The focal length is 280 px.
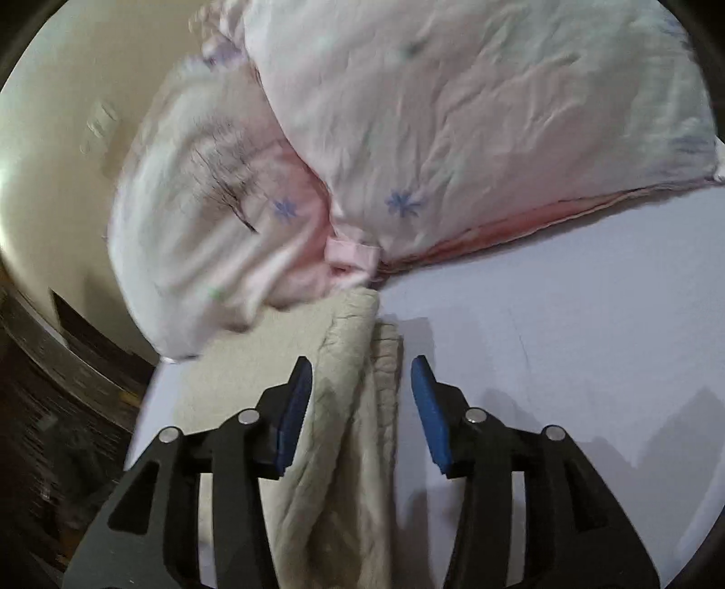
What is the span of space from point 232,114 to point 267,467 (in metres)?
0.286

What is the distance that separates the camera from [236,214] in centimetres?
25.0

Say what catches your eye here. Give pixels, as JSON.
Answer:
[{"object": "cream wall", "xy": [68, 136]}]

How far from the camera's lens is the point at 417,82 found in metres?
0.126

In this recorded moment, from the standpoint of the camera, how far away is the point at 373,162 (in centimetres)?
17.6

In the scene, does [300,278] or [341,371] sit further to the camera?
[300,278]

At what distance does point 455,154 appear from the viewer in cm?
15.1

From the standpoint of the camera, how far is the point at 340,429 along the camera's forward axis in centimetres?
12.9

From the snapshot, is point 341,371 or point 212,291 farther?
point 212,291

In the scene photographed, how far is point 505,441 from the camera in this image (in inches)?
2.50

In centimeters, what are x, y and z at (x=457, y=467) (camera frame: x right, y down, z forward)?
(2.7, 4.8, 6.5)

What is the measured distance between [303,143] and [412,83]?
108 mm

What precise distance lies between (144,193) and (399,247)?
1.021 feet

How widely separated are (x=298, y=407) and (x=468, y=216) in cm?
16.5

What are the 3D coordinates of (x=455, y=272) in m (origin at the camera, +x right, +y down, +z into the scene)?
(0.074, -0.020, 0.213)

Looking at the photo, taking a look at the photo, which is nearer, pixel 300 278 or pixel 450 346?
pixel 450 346

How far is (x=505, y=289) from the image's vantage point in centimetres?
17.7

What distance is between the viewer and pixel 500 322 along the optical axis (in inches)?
6.53
